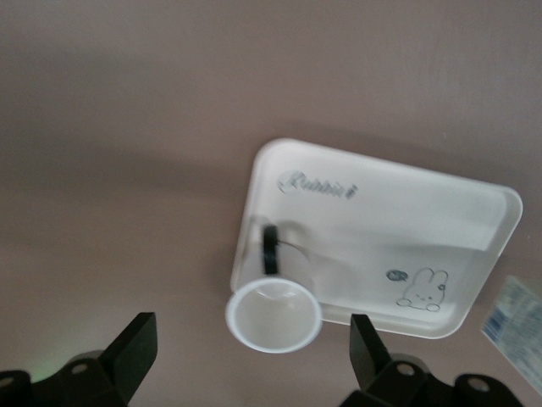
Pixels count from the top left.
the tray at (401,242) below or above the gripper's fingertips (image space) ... above
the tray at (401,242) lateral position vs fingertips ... right: 165 mm
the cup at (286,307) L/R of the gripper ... right
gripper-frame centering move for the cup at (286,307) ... right: 26 mm, down: 89 mm
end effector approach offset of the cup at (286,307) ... 251 mm
